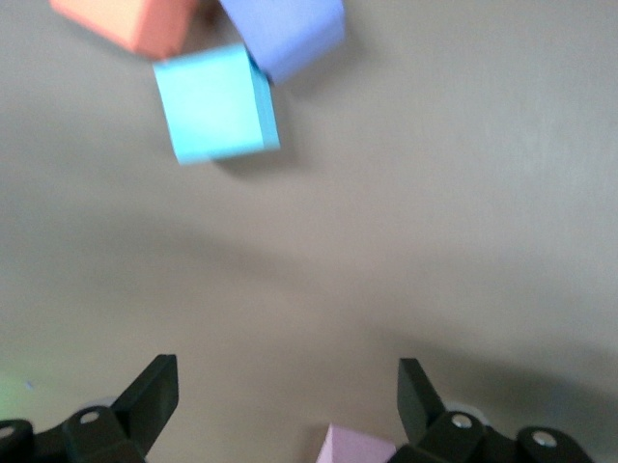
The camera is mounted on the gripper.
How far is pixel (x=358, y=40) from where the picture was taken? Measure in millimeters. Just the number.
272
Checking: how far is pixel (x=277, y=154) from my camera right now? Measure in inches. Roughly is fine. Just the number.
12
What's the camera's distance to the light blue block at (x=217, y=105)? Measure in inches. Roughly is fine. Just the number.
9
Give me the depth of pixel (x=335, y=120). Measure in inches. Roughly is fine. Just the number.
11
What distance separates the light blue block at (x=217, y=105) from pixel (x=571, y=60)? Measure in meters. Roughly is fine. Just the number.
0.25
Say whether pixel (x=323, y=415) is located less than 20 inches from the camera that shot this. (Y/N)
Y
